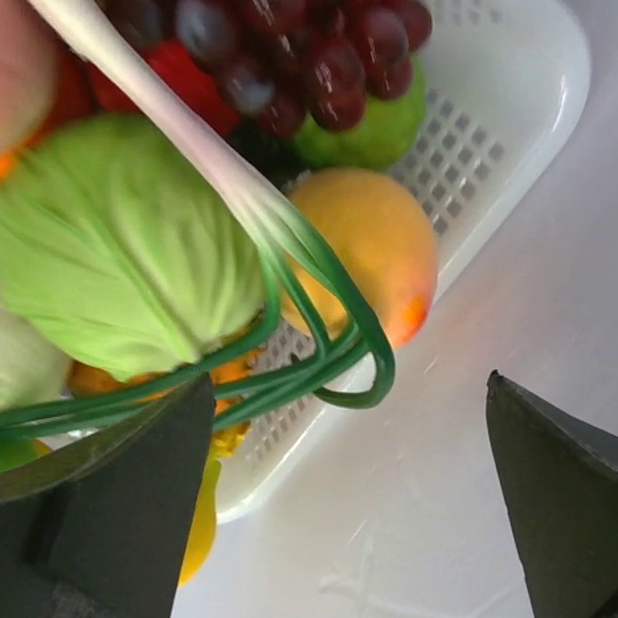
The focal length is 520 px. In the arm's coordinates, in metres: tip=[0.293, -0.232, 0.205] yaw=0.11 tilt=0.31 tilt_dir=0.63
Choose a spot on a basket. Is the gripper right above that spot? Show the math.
Basket: pixel (506, 62)
Spot straight below the gripper: (311, 290)
Error right in the image: about 0.098 m
Error up in the image: about 0.055 m
Image right, in the arm's axes = (cos(yaw), sin(yaw)) = (cos(0.11), sin(0.11)) = (0.994, 0.110)
Image up, in the arm's axes = (-sin(yaw), cos(yaw)) = (-0.110, 0.994)
Move = error right * image right + error up * image up = 0.098 * (0.994, 0.110) + 0.055 * (-0.110, 0.994) = (0.091, 0.065) m
Goal = tip + move = (0.293, -0.232) + (0.091, 0.065) = (0.384, -0.167) m
Distance to move = sqrt(0.091^2 + 0.065^2) = 0.112 m
Lined up (within 0.02 m)? 0.112 >= 0.02, so no
